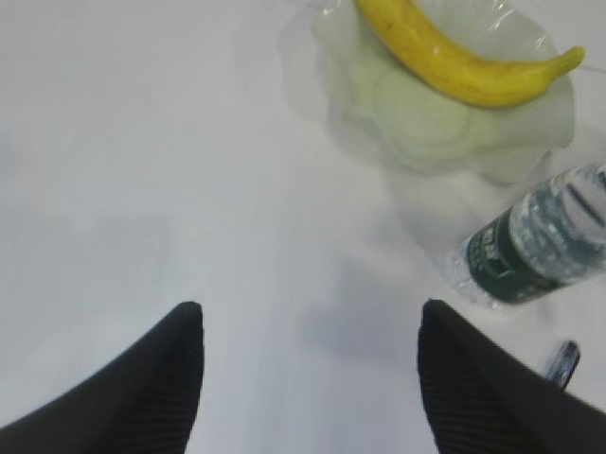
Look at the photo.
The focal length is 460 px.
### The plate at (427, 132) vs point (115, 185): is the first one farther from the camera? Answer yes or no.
yes

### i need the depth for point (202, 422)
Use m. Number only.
0.286

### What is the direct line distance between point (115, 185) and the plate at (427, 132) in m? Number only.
0.258

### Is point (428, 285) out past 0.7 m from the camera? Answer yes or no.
no

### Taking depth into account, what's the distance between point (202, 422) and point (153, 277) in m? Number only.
0.098

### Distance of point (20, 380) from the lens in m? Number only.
0.279

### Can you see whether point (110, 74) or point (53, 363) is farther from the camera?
point (110, 74)

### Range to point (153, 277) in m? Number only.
0.317

